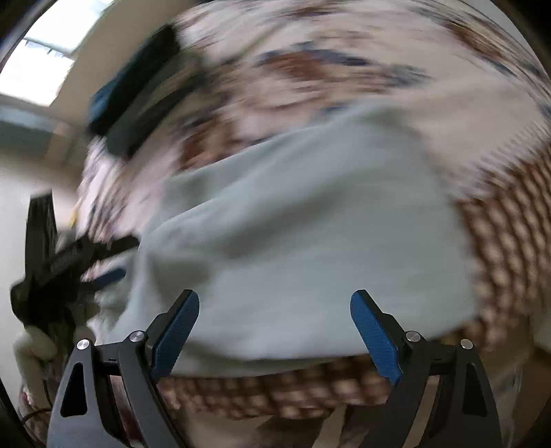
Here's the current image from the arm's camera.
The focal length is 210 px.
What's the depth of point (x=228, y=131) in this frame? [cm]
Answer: around 27.8cm
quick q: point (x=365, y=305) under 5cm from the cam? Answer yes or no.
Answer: no
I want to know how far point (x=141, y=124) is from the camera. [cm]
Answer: around 34.4cm
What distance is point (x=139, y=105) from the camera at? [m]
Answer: around 0.301m
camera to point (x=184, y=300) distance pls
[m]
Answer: around 0.097m
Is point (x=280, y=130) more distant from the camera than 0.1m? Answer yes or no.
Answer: yes
